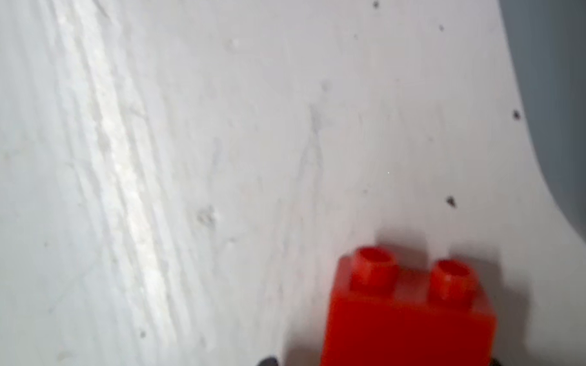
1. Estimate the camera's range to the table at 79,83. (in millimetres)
102 millimetres
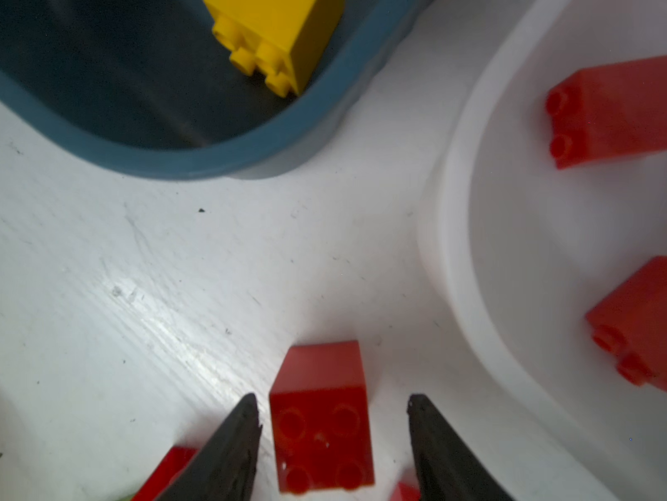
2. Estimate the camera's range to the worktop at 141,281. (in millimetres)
127 millimetres
